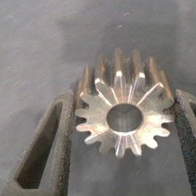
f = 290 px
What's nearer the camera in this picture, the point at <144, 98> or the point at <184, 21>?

the point at <144, 98>

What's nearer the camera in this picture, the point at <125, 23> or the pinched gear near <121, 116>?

the pinched gear near <121, 116>

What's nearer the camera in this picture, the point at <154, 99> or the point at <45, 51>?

the point at <154, 99>

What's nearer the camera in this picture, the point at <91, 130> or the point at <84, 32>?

the point at <91, 130>

